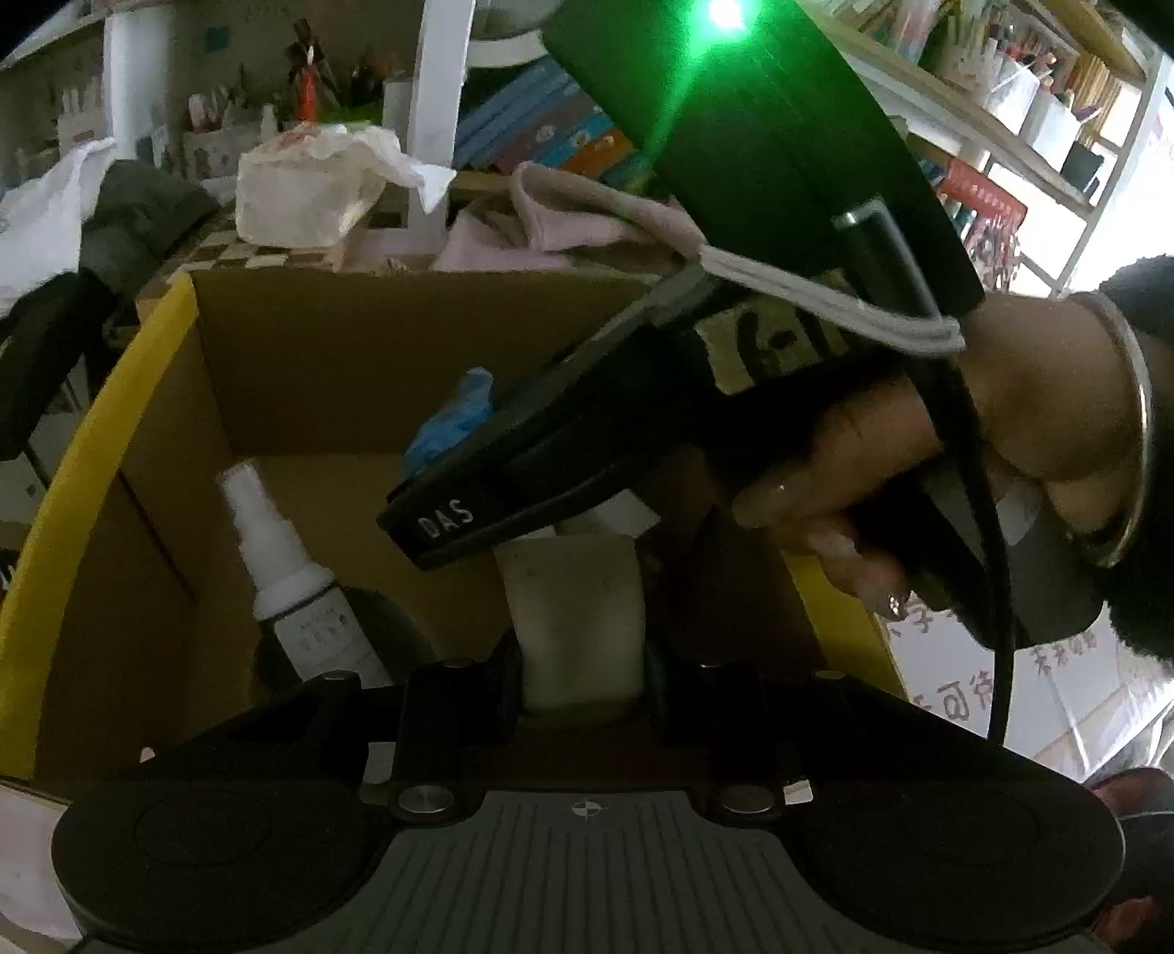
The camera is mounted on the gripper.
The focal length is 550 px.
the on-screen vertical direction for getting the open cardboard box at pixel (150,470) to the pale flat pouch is down
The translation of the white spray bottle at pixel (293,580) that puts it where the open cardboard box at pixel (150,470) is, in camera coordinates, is 72 millimetres to the left, 38 millimetres up and 1 millimetre forward.
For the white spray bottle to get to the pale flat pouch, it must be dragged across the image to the right.
